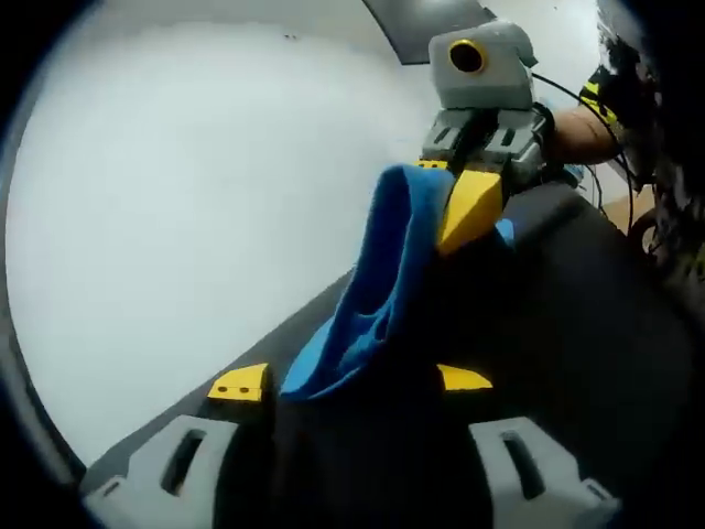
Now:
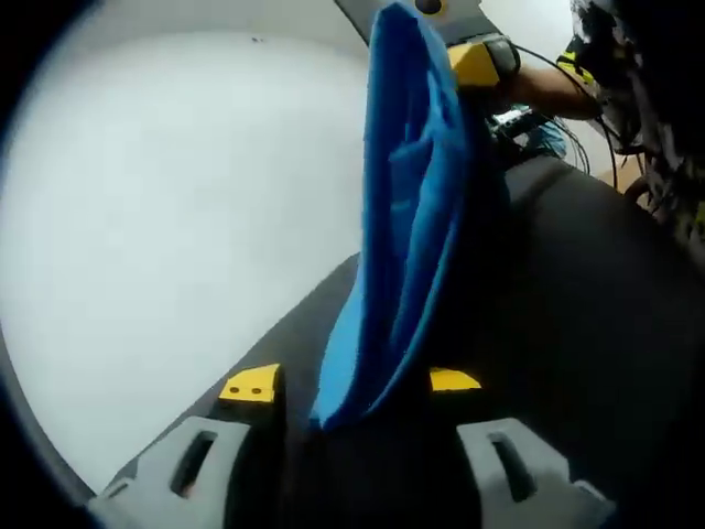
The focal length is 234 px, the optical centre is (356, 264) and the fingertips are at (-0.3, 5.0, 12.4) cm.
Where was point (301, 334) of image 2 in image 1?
[296, 340]
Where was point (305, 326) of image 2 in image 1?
[301, 333]
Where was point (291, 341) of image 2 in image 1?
[284, 344]
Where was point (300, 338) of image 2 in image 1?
[294, 344]
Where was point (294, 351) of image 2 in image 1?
[286, 352]
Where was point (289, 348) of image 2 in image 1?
[280, 350]
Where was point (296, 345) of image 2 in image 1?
[289, 347]
